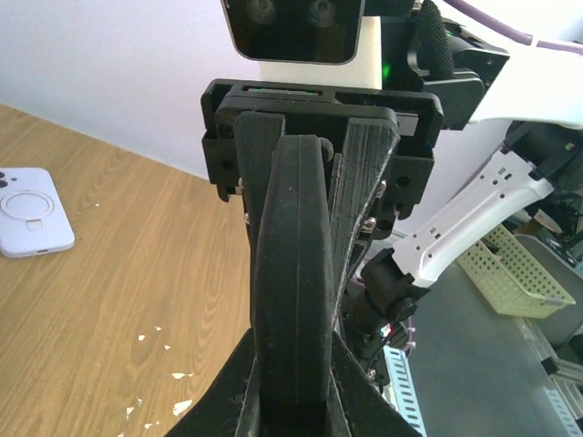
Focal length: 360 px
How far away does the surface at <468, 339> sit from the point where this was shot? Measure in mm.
About 697 millimetres.
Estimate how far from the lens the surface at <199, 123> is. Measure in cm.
About 67.9 centimetres.
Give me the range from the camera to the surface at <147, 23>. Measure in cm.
About 57.1 centimetres.
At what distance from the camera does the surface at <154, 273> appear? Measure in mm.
About 485 millimetres.
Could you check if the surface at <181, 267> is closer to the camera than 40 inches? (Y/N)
Y.
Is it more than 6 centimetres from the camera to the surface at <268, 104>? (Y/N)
Y.
